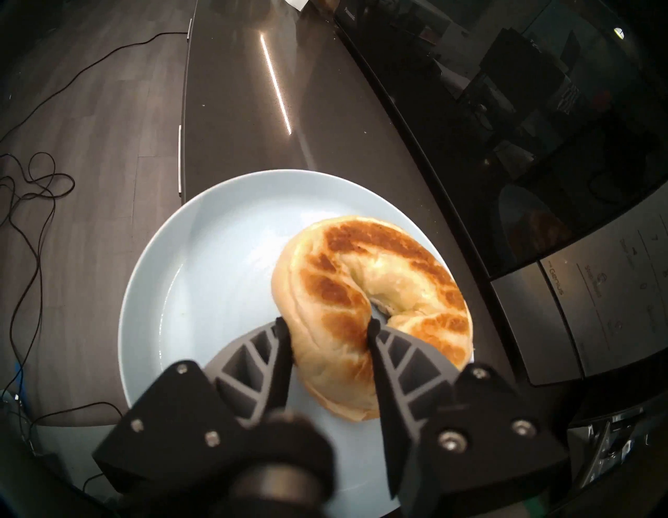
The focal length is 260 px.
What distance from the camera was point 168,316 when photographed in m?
0.110

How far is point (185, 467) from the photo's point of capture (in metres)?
0.042

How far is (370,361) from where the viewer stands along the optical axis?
0.099 metres

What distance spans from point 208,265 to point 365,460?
126mm

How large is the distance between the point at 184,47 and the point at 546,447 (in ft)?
7.900

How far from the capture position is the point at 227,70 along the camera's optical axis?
211mm

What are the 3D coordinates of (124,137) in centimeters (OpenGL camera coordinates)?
(-102.0, 57.3, -108.4)

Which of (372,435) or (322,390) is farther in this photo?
(372,435)

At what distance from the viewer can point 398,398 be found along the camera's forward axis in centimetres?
6.5

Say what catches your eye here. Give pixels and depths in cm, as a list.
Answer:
- pale blue plate (203, 275): 12.6 cm
- toasted bagel (336, 289): 10.2 cm

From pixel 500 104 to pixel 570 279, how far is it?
131 millimetres

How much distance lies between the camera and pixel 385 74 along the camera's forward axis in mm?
266

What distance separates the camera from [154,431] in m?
0.049

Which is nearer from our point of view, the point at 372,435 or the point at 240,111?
the point at 372,435

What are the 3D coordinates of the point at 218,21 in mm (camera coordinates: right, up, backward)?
(-135, 278, -251)

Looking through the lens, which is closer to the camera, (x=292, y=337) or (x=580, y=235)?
(x=292, y=337)

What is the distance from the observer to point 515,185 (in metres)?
0.164

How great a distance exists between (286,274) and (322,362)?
0.037 metres
